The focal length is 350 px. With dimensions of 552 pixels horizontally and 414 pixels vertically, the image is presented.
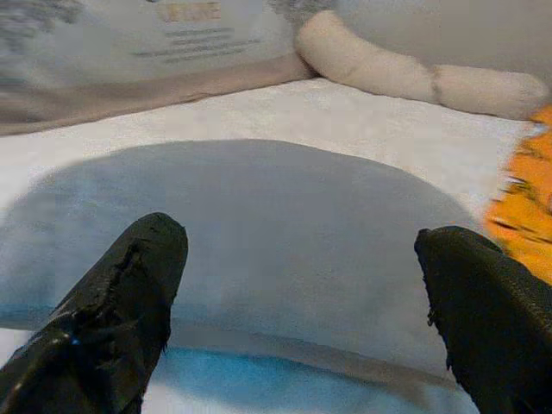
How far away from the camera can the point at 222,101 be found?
901 mm

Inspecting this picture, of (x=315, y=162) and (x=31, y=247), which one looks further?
(x=315, y=162)

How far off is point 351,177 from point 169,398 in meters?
0.219

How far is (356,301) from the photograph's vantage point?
0.641ft

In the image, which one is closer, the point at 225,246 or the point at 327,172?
the point at 225,246

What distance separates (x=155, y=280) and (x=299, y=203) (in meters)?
0.166

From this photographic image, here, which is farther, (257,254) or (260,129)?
(260,129)

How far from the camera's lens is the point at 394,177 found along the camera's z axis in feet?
0.904

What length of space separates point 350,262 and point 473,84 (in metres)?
0.918

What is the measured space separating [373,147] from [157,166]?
46.0cm

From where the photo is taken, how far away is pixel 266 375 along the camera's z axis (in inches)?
11.06

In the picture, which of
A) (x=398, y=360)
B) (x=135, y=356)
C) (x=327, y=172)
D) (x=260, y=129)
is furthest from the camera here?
(x=260, y=129)

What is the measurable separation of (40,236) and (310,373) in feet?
0.727

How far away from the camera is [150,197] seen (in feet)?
0.782

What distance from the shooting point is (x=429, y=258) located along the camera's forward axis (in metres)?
0.097

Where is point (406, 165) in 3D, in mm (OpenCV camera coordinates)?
(210, -64, 568)

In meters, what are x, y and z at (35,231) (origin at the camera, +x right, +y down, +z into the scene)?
(-0.159, 0.018, 0.226)

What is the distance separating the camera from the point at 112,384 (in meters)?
0.060

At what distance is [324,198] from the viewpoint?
0.241m

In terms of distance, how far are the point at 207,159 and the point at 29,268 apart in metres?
0.136

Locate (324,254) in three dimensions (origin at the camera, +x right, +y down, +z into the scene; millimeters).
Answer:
(28, 30, 211)

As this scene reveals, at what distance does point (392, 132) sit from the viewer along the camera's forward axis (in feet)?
2.307

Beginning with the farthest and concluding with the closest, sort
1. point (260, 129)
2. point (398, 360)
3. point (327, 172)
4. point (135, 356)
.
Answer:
point (260, 129) → point (327, 172) → point (398, 360) → point (135, 356)
